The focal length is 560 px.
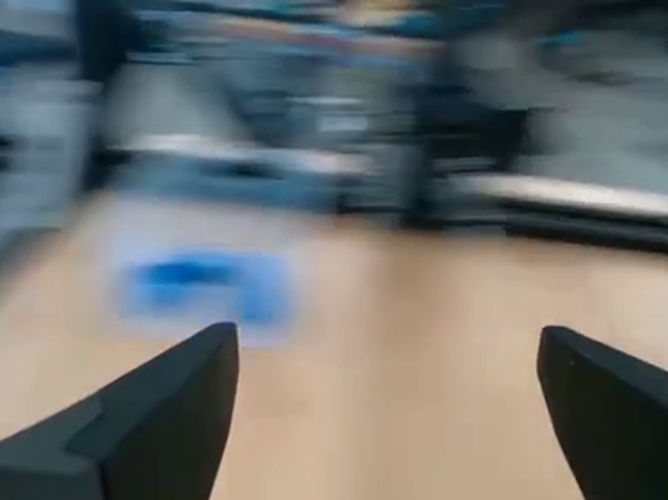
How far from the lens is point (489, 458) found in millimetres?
329

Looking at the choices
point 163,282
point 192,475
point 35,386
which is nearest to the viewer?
point 192,475

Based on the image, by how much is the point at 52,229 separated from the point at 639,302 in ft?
1.844

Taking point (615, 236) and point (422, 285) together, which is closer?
point (422, 285)

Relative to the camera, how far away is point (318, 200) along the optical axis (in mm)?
617

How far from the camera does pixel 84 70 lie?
1.754 feet

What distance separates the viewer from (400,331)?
0.435 m

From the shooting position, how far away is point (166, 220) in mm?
543

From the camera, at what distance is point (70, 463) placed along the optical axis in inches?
2.28

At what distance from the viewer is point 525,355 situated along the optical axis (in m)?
0.424

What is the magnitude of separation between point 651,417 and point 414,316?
0.385 meters

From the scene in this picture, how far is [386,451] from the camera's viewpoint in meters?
0.327

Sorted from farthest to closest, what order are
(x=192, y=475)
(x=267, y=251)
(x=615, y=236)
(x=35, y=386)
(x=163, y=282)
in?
1. (x=615, y=236)
2. (x=267, y=251)
3. (x=163, y=282)
4. (x=35, y=386)
5. (x=192, y=475)

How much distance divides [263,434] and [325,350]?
93 millimetres

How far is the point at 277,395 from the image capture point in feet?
1.179

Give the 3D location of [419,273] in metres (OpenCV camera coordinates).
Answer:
(0.081, 0.023, 0.520)

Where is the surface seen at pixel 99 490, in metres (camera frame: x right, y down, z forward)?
(-0.026, 0.027, 0.061)

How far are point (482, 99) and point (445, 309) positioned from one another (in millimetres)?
223

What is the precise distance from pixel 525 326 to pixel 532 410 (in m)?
0.103

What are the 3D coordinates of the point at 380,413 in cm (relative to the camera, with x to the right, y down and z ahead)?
(3.0, 10.6, 35.3)

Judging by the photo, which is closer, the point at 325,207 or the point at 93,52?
the point at 93,52

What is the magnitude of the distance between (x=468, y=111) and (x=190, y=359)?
517 mm

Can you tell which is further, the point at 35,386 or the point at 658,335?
the point at 658,335
